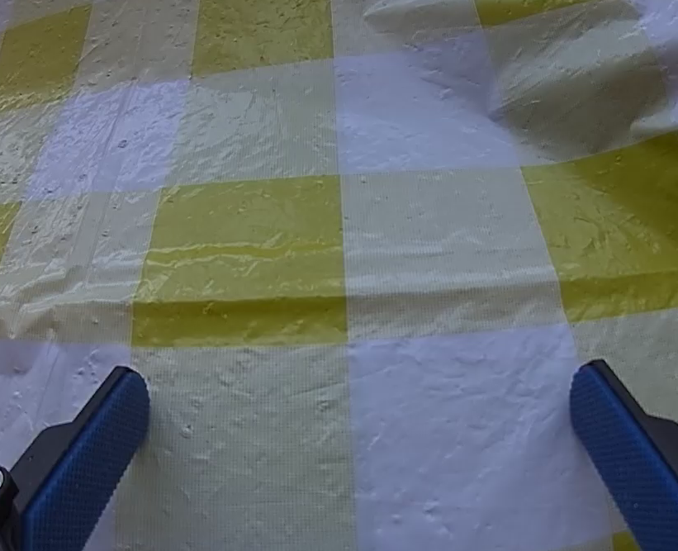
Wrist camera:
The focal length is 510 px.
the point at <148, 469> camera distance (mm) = 110
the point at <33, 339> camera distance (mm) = 128
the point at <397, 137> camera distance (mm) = 159
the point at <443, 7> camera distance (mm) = 171
